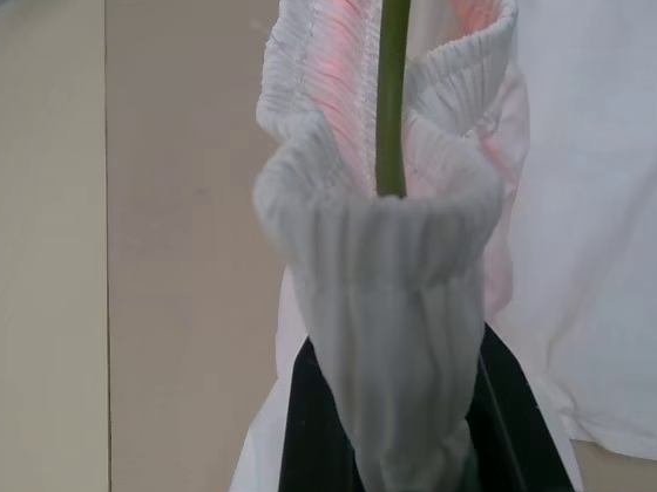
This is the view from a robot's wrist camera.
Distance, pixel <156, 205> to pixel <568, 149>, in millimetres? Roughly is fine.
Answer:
254 mm
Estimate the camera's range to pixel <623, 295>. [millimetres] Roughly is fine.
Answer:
183 mm
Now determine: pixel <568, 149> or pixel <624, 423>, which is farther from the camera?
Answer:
pixel <568, 149>
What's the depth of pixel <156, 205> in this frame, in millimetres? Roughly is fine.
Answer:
320 mm
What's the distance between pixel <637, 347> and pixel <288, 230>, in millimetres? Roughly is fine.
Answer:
169 mm
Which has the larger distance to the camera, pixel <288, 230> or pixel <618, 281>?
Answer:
pixel <618, 281>
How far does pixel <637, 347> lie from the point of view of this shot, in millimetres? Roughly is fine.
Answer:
174 mm
